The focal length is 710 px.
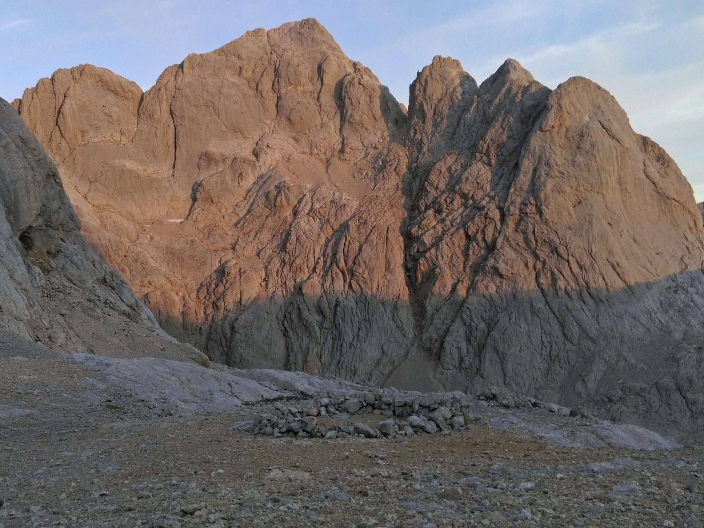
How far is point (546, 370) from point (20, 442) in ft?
96.1

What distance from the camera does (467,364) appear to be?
36679mm

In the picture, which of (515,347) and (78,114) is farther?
(78,114)

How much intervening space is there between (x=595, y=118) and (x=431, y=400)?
104 feet

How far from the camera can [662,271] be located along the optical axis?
3640 cm

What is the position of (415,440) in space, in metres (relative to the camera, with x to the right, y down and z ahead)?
(0.85, 2.37, 9.58)

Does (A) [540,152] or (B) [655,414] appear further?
(A) [540,152]

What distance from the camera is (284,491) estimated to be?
6.54 metres

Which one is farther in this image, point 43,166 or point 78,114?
point 78,114

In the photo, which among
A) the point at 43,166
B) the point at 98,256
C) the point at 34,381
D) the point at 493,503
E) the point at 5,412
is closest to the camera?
the point at 493,503

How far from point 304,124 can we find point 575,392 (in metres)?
26.4

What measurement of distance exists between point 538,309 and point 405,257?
8.86m

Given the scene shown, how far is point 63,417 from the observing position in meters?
11.6

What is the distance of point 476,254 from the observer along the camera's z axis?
39213 millimetres

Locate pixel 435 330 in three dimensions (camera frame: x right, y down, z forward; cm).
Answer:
(448, 361, 3884)

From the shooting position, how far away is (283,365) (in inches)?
1595

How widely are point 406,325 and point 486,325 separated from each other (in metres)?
4.67

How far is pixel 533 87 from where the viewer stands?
4199 cm

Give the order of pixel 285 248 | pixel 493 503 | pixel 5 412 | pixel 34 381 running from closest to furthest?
pixel 493 503 < pixel 5 412 < pixel 34 381 < pixel 285 248

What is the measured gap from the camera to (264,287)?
4228 cm

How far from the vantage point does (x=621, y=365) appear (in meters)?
33.5

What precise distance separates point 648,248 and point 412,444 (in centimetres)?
3151

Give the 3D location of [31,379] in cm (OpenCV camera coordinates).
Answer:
(-610, 219, 1316)
